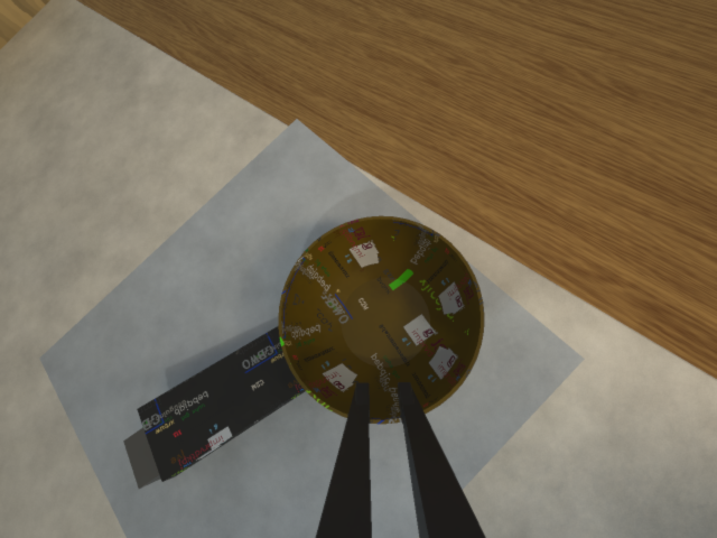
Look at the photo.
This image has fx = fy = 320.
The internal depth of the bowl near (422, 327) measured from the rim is 68 mm.
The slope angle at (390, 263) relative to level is 45°.
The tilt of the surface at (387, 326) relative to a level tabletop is 0°.
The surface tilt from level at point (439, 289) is 49°.
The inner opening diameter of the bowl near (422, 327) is 154 mm.
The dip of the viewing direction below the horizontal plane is 71°.
